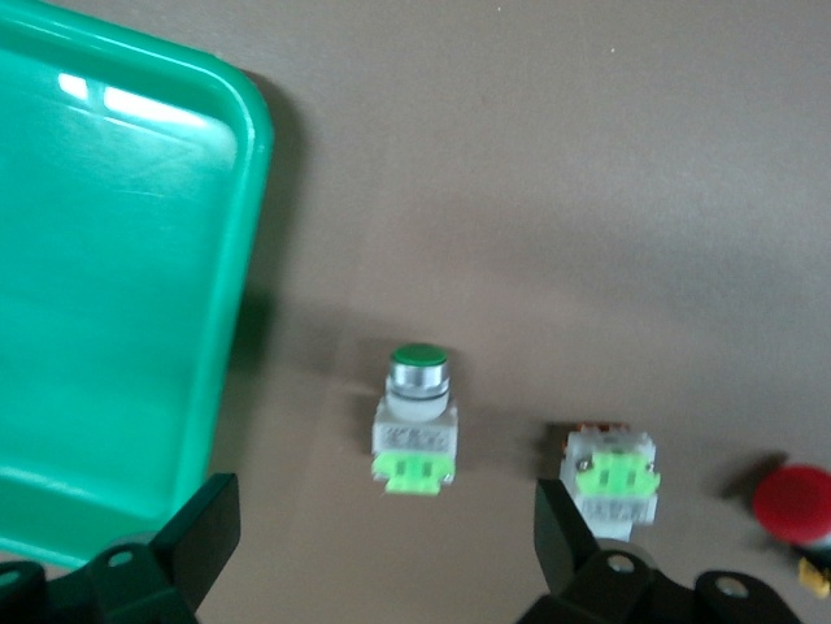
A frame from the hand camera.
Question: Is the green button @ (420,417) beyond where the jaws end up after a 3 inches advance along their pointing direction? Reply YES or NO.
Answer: NO.

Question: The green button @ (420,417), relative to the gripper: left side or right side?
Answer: Right.

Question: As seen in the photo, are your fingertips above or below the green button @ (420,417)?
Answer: Below.

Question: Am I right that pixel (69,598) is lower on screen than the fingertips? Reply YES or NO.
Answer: YES.

